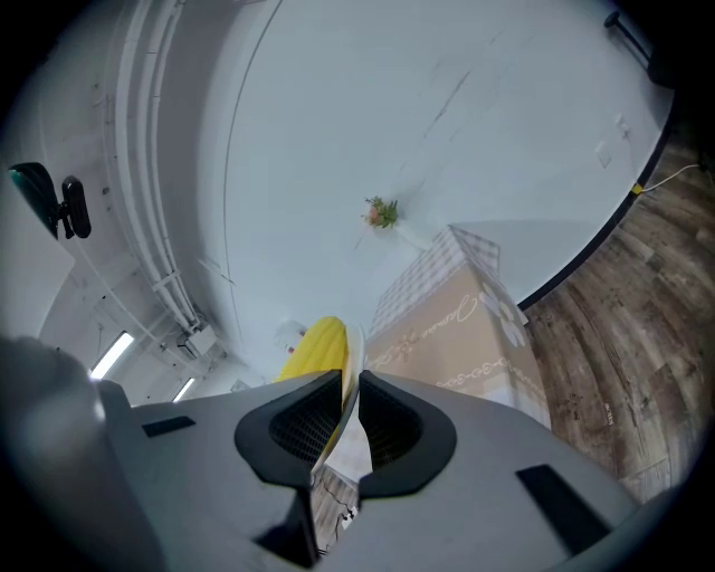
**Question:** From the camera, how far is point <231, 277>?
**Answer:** Approx. 167.2 centimeters.

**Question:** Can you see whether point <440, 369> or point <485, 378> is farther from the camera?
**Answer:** Point <440, 369>.

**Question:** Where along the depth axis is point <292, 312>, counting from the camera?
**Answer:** Approx. 164.6 centimeters.

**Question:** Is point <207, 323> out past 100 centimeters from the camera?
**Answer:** Yes.

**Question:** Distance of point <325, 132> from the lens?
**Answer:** Approx. 61.3 centimeters.

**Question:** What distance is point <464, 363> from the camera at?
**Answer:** Approx. 25.1 centimeters.

